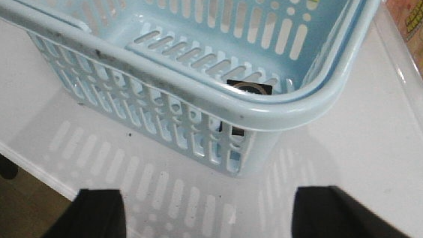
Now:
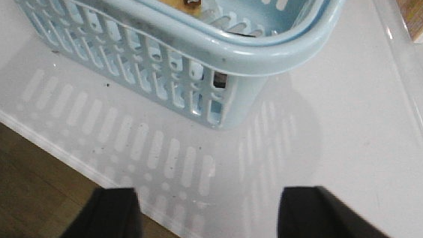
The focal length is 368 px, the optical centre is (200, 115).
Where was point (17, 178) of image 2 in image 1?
[37, 223]
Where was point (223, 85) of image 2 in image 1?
[241, 134]
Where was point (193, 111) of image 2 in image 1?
[212, 159]
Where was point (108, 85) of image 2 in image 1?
[130, 134]
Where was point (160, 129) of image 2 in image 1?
[180, 177]
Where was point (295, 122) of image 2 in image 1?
[313, 168]
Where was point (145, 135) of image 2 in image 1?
[166, 184]
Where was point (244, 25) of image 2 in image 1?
[260, 74]
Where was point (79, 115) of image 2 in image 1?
[102, 164]
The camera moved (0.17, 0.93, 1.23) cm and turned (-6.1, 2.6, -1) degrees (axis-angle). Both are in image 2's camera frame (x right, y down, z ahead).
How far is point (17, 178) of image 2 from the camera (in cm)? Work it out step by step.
Match in image 1: (37, 223)
Lens distortion: small
Corrected for the turn = (37, 223) rotated by (6.1, -2.6, 1) degrees = (19, 180)
Disparity in x = 19 - 17 = 2 px, too small to triangulate
Depth by eye ≈ 116.0 cm
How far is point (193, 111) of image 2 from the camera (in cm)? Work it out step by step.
Match in image 1: (212, 159)
Lens distortion: small
Corrected for the turn = (212, 159) rotated by (6.1, -2.6, 1) degrees = (195, 120)
Disparity in y = 120 - 111 = 9 px, too small to triangulate
Depth by eye ≈ 37.2 cm
